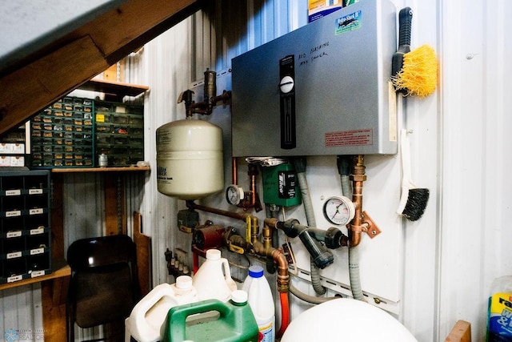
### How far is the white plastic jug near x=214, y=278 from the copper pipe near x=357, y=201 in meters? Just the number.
0.457

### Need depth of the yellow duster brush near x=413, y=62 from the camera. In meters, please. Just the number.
0.751

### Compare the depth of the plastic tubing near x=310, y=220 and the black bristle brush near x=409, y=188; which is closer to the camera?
black bristle brush

